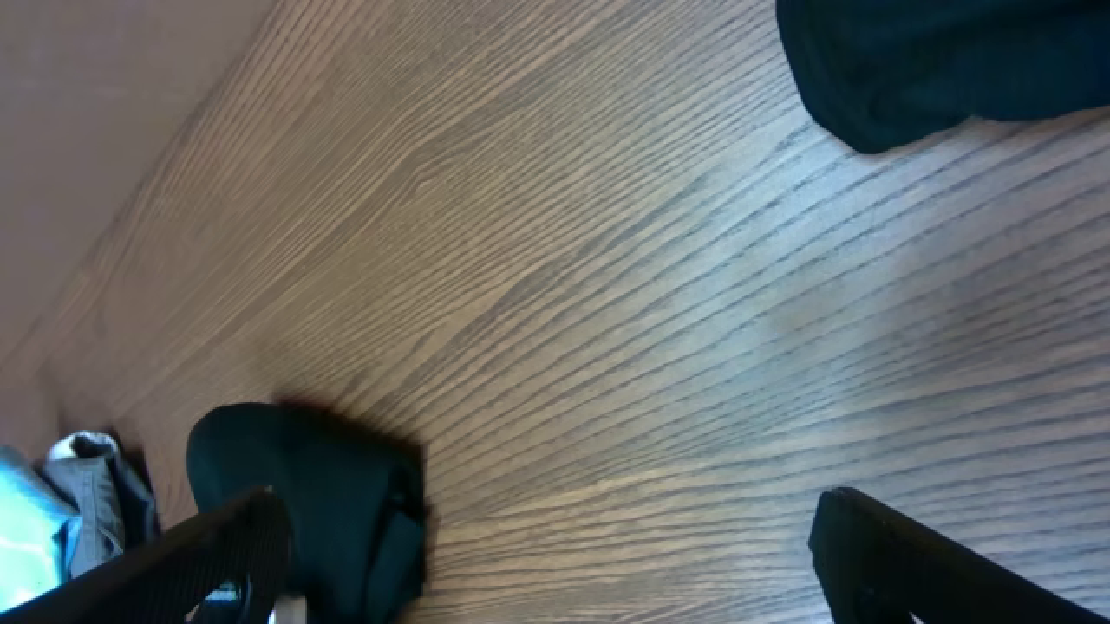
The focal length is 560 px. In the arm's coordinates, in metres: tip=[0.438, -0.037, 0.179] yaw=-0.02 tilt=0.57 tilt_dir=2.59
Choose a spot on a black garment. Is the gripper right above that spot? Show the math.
Black garment: at (907, 66)
Going straight down, the gripper lands at: (750, 331)
Offset right in the picture ≈ 0.052 m
Offset up in the picture ≈ 0.102 m
Picture right, in the arm's axes = (cos(yaw), sin(yaw)) = (cos(-0.02), sin(-0.02)) = (1.000, -0.020)
Picture up, in the arm's axes = (-sin(yaw), cos(yaw)) = (0.020, 1.000)
Move = offset right * picture right + offset up * picture up = 0.052 * (1.000, -0.020) + 0.102 * (0.020, 1.000) = (0.054, 0.101) m
New position = tip + move = (0.438, -0.037) + (0.054, 0.101) = (0.492, 0.064) m
Distance to move = sqrt(0.054^2 + 0.101^2) = 0.115 m
Lined up (within 0.02 m)? 0.115 >= 0.02, so no
